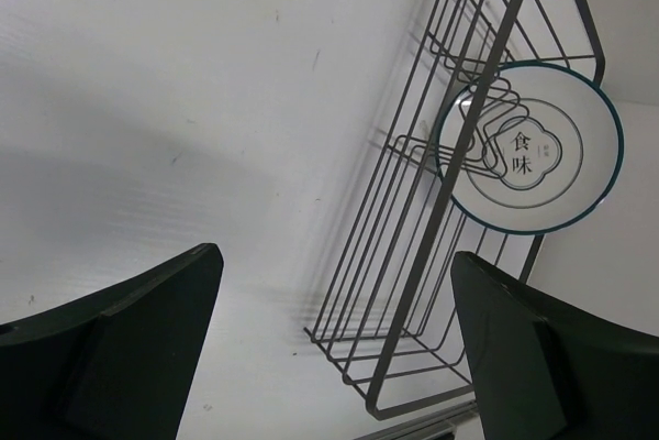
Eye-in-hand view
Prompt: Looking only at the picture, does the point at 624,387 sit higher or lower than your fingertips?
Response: lower

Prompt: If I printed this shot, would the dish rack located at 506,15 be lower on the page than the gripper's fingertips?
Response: no

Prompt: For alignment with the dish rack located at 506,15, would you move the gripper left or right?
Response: right

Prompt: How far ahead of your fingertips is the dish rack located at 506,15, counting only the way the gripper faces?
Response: approx. 8.9 in

